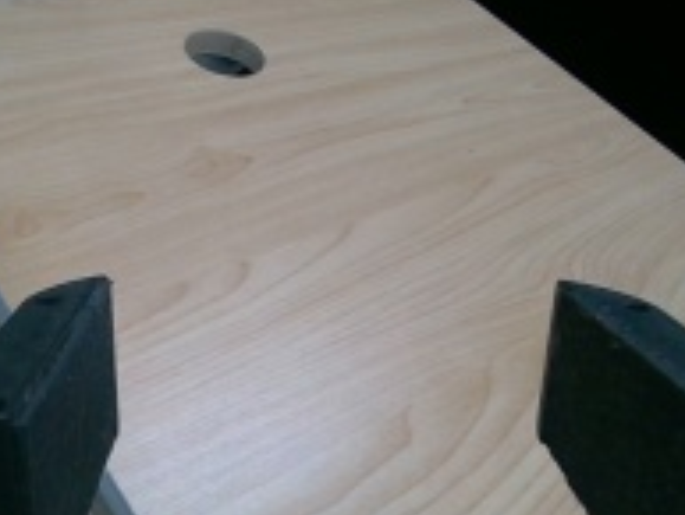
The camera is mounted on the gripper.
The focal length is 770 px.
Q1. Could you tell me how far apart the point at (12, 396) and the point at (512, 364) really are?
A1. 31.1 cm

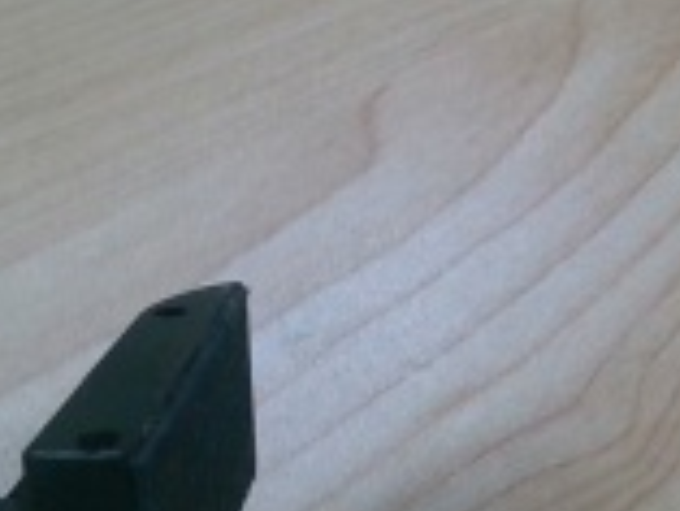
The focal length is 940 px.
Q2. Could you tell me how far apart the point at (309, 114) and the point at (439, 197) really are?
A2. 2.7 cm

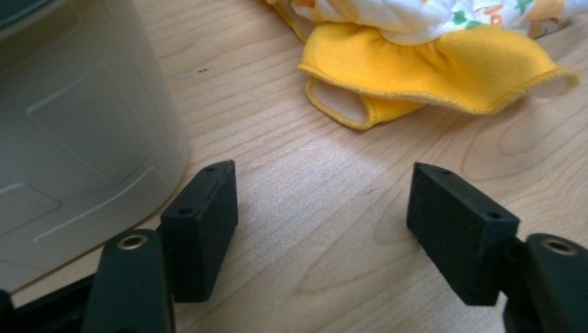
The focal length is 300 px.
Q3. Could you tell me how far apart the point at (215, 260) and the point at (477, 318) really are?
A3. 8.1 cm

